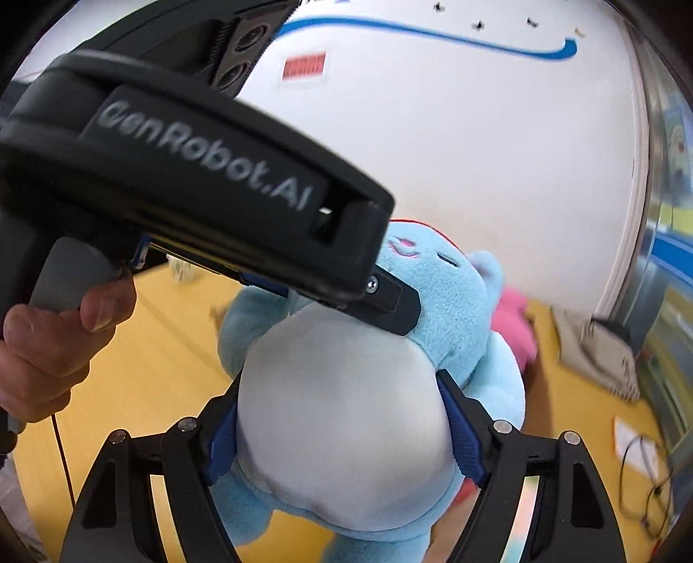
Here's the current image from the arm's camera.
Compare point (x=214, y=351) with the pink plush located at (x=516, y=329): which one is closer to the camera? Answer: the pink plush located at (x=516, y=329)
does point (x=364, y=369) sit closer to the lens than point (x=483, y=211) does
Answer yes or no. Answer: yes
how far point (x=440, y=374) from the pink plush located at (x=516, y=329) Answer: roughly 28.9 cm
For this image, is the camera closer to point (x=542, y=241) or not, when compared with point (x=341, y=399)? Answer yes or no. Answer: no
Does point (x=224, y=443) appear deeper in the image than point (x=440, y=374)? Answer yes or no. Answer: no
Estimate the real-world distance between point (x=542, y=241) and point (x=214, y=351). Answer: roughly 95.3 cm
